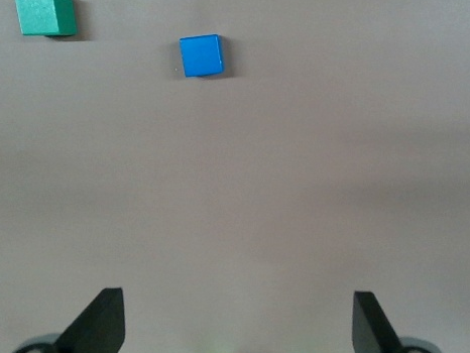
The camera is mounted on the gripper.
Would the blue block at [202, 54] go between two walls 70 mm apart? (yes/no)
yes
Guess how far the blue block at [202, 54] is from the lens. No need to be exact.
50 cm
